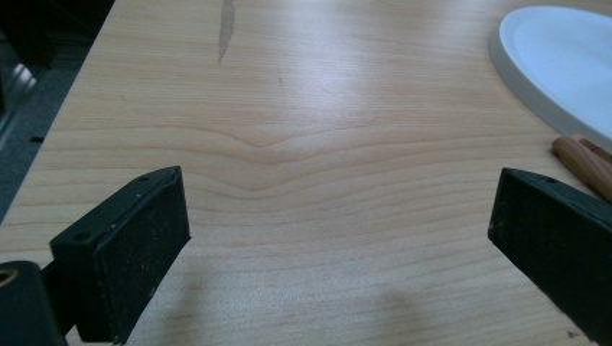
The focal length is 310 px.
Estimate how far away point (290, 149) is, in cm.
14.8
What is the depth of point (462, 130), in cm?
17.5
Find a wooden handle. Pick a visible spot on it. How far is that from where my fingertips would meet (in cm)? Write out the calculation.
Where the fingertips would meet: at (334, 191), depth ~ 11.2 cm
Wooden handle: at (586, 159), depth ~ 15.8 cm
Ahead = object depth - fingertip depth = 15.8 - 11.2 = 4.6 cm
Right of the fingertips ~ 13.4 cm
Down from the fingertips ~ -1.3 cm
Straight-line distance = sqrt(ahead**2 + right**2 + down**2) = sqrt(4.6**2 + 13.4**2 + (-1.3)**2) = 14.2 cm
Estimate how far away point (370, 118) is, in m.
0.170
